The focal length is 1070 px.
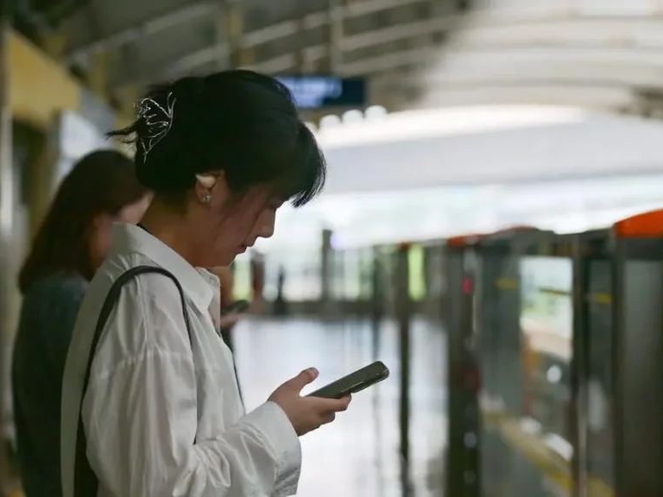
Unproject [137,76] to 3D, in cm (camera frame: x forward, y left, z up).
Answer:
(1208, 218, 194)

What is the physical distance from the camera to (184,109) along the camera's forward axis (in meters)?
1.58

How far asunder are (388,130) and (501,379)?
18.6 metres

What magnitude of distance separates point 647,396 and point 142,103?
1.62m

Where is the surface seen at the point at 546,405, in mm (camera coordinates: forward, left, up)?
(4361, -873, -641)

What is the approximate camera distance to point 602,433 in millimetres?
3150

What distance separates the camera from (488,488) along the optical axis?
5.56 meters

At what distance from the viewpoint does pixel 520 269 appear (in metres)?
4.65

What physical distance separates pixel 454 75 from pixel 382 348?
4.91 meters

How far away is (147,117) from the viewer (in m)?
1.62

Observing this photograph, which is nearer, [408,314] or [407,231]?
[408,314]

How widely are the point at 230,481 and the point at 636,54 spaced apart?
45.7ft

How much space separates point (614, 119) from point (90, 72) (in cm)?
1385

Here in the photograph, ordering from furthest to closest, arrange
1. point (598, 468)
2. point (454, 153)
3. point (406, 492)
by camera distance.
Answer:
point (454, 153)
point (406, 492)
point (598, 468)

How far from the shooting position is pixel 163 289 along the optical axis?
1.49m

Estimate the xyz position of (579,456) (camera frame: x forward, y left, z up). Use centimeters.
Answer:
(325, -75, -63)

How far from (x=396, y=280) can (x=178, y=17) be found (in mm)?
3321

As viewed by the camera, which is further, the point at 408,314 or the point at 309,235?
the point at 309,235

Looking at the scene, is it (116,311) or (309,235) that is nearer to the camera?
(116,311)

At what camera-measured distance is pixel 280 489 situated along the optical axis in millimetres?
1570

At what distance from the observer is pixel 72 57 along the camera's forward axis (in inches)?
392

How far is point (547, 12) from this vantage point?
38.3ft

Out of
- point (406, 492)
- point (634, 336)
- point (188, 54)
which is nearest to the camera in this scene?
point (634, 336)
